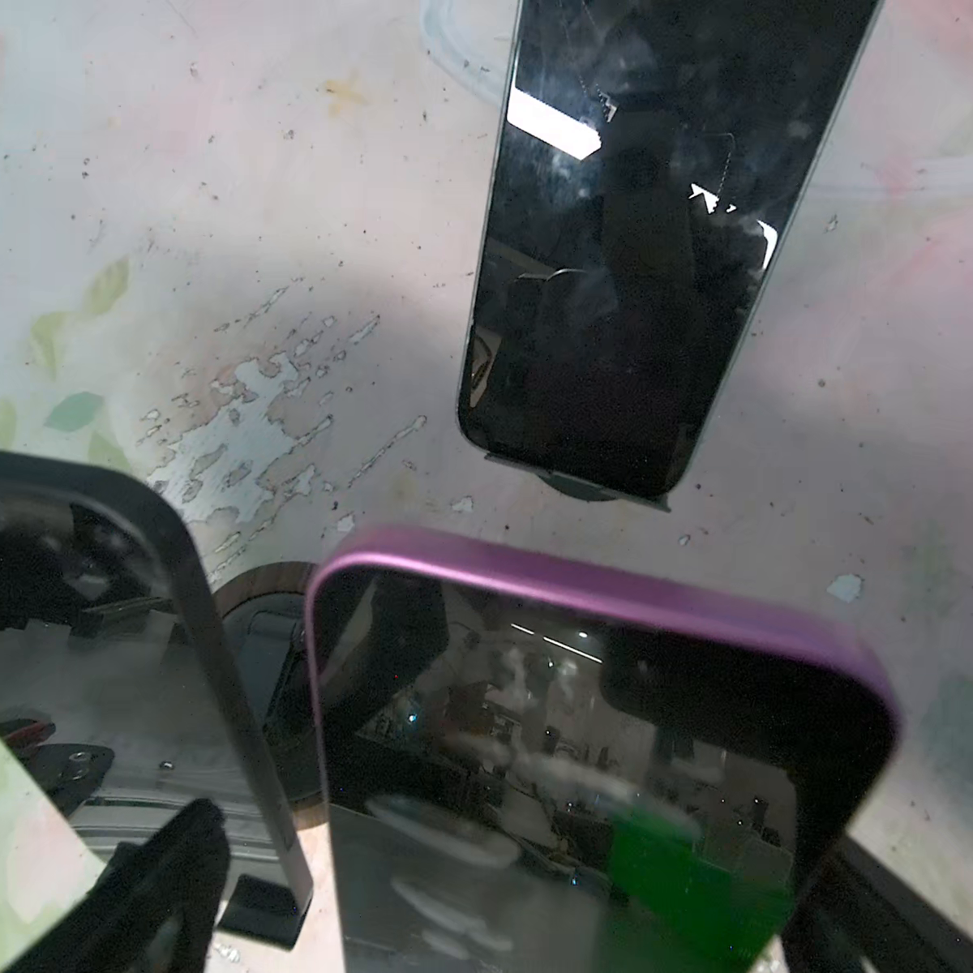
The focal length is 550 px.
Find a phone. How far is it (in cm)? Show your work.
Pixel: (609, 747)
Endpoints: (323, 747), (888, 757)
Apparent size = √((888 − 323)² + (757 − 747)²) = 565 px
True size ≈ 7.1 cm
Distance = focal length × true size ÷ apparent size = 550 × 7.1 ÷ 565 = 6.9 cm
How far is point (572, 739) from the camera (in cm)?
7.0
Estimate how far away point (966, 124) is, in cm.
22.5
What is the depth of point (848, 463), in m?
0.211
